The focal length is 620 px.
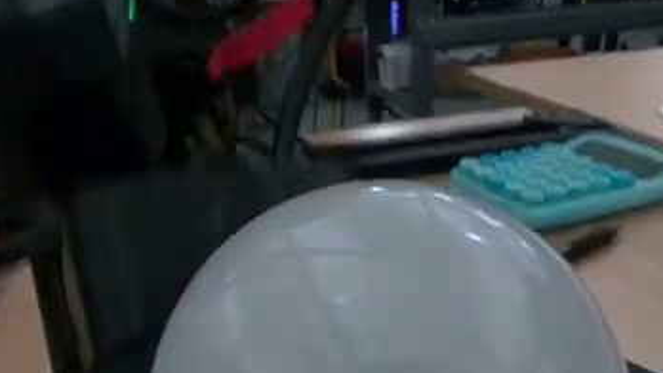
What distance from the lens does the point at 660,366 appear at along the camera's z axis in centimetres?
29.8

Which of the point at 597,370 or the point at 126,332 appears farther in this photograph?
the point at 126,332

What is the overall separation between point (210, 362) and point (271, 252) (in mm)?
15

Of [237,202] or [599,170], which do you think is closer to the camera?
[237,202]

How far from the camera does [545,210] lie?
433 mm

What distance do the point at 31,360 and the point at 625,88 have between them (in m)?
0.777

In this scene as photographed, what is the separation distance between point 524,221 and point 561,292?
374mm

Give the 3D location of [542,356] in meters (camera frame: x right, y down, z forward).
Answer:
(0.022, 0.018, 0.064)

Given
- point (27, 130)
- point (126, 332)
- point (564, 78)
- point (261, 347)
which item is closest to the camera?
point (261, 347)

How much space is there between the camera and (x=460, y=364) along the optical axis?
2.45 inches

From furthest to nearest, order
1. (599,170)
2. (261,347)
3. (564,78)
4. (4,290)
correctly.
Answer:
(564,78)
(599,170)
(4,290)
(261,347)

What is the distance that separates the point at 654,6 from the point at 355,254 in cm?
280.9

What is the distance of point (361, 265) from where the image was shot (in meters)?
0.070

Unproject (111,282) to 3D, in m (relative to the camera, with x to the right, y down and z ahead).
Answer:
(-0.042, 0.018, 0.113)

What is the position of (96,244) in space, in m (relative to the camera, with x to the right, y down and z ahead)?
(-0.045, 0.011, 0.117)

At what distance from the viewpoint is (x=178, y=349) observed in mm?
71

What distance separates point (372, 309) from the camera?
2.59 inches

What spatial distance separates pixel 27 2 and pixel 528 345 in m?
0.104

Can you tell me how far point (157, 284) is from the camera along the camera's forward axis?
11.2 centimetres

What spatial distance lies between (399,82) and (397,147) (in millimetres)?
1851

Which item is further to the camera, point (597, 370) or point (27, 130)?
point (27, 130)

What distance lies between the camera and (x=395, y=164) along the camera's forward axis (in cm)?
57.0

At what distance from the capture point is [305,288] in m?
0.068
